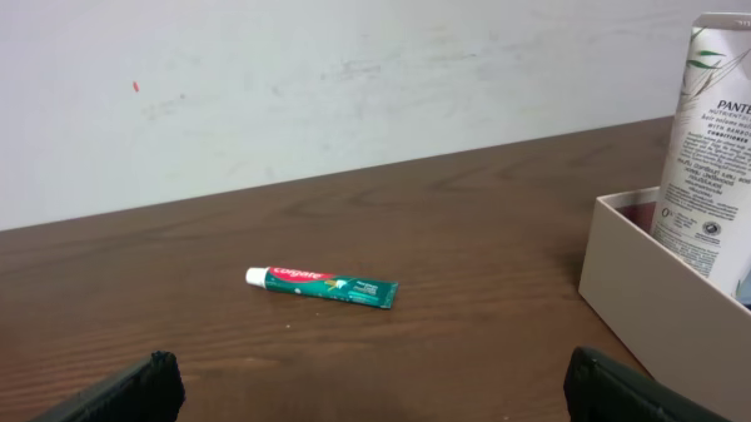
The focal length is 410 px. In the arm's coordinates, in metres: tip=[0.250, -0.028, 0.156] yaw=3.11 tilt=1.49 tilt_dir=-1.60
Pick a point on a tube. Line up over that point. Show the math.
Tube: at (364, 292)
Going straight down, the gripper lands: below the image
Gap right in the image ≈ -0.016 m
Gap up in the image ≈ 0.219 m
Image right, in the arm's axes = (cos(yaw), sin(yaw)) = (cos(3.11), sin(3.11)) = (-1.000, 0.032)
Image up, in the arm's axes = (-sin(yaw), cos(yaw)) = (-0.032, -1.000)
Move = gap right · image right + gap up · image up = -0.016 · (-1.000, 0.032) + 0.219 · (-0.032, -1.000) = (0.009, -0.220) m
New position = tip + move = (0.250, -0.028) + (0.009, -0.220) = (0.259, -0.248) m
Length of the move = √(0.009² + (-0.220)²) = 0.220 m
Lined up to begin with (within 0.02 m)? 0.220 ≥ 0.02, so no
